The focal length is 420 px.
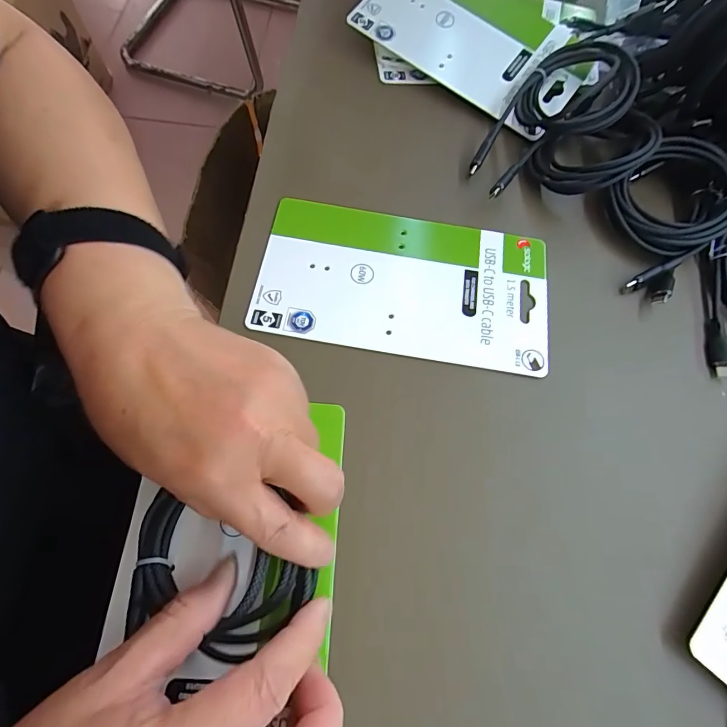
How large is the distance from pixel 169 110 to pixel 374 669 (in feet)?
5.374

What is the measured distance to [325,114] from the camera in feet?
1.144

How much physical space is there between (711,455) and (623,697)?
5.43 inches

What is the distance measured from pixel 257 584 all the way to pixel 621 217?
0.308 meters

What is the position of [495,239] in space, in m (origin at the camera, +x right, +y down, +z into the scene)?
(0.088, -0.083, 0.278)

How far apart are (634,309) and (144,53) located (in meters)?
1.638

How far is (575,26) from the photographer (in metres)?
0.339

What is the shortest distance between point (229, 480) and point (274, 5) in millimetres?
1918

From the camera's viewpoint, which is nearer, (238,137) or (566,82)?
(566,82)

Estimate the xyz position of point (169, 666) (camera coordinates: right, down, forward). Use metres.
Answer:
(-0.074, 0.115, 0.158)

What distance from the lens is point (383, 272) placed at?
26.5 cm

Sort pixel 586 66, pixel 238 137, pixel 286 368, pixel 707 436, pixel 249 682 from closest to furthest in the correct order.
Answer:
pixel 249 682
pixel 286 368
pixel 707 436
pixel 586 66
pixel 238 137

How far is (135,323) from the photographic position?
16.9 centimetres

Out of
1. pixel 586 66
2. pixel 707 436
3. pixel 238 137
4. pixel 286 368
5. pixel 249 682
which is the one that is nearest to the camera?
pixel 249 682

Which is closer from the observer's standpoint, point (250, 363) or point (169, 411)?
point (169, 411)

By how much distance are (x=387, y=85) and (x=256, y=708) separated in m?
0.397

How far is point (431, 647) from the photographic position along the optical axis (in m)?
0.225

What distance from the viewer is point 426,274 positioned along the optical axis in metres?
0.266

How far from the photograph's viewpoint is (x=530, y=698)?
0.681 ft

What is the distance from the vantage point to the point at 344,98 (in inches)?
13.36

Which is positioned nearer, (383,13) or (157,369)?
(157,369)

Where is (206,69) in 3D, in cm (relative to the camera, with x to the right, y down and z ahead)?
(-47.7, -89.2, 126.5)

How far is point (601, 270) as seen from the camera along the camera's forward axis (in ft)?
0.919
